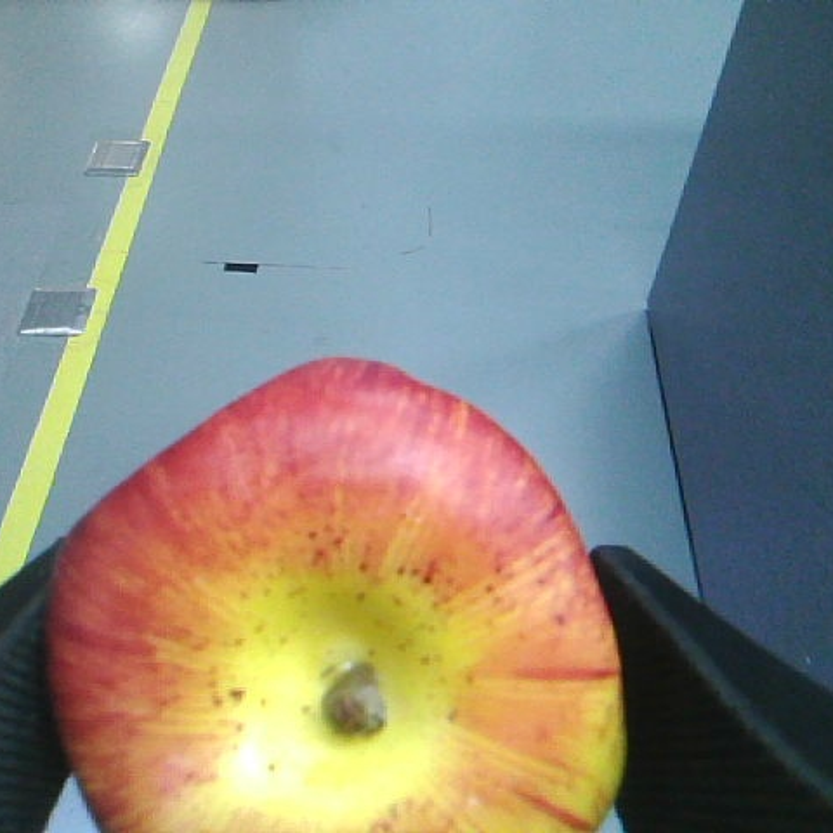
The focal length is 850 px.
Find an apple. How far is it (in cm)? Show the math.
Location: (328, 620)
Edges: (52, 596), (601, 596)
Span in pixels = 601 - 52 = 549 px
True span: about 6.9 cm
Distance = focal length * true span / span in pixels = 850 * 6.9 / 549 = 10.7 cm
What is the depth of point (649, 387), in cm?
137.6
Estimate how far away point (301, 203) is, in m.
1.710
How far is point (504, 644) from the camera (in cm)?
10.3
